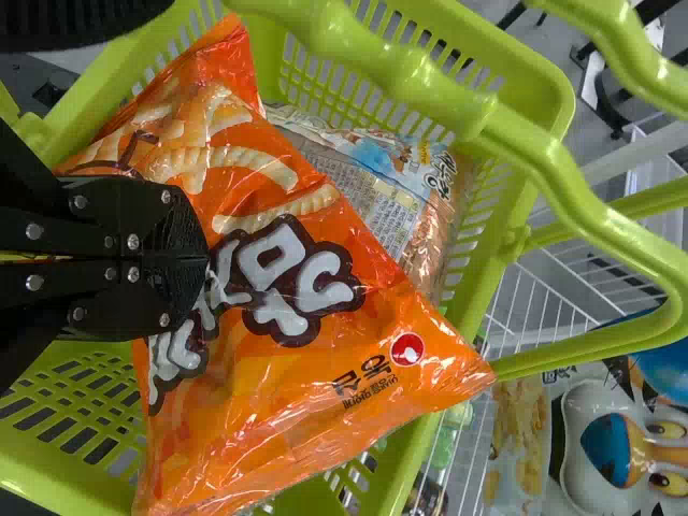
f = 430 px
nearest to cam (the point at (554, 380)|the point at (588, 54)): The point at (554, 380).
nearest to cam (the point at (536, 384)|the point at (653, 427)): The point at (653, 427).
nearest to cam (the point at (569, 448)|the point at (125, 259)): The point at (125, 259).
the point at (524, 466) depth from viewpoint: 38.6 cm.
